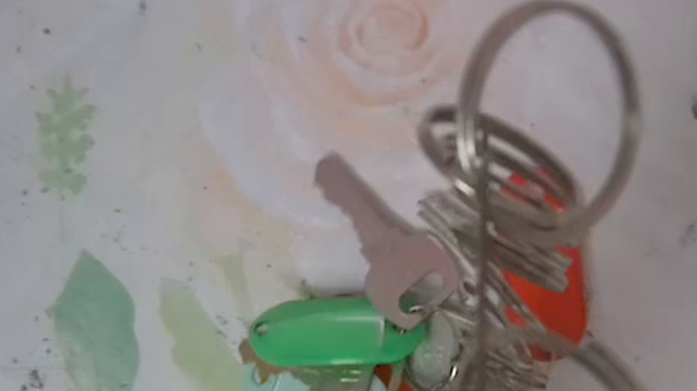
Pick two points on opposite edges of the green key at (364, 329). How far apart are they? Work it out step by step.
Actual span ≈ 5.0 cm
Edge pixels: (250, 335), (427, 327)
Apparent span = sqrt((427 - 250)^2 + (335 - 327)^2) = 177 px
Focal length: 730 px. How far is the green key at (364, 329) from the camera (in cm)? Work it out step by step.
Depth = focal length * actual span / apparent span = 730 * 5.0 / 177 = 20.6 cm
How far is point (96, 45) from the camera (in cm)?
23.0
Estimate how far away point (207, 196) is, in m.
0.224
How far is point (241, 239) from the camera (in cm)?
22.2
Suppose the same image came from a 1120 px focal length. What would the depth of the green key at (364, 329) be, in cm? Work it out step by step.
Depth = focal length * actual span / apparent span = 1120 * 5.0 / 177 = 31.6 cm
